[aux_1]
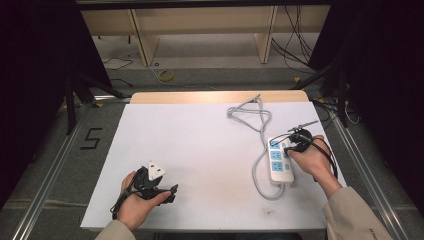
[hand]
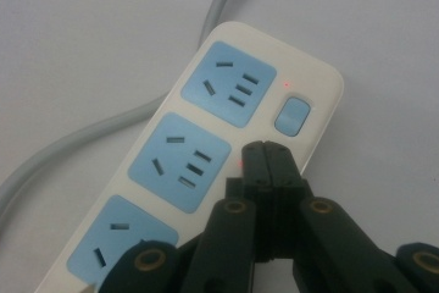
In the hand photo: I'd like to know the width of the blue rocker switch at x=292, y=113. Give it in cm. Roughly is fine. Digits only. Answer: 1
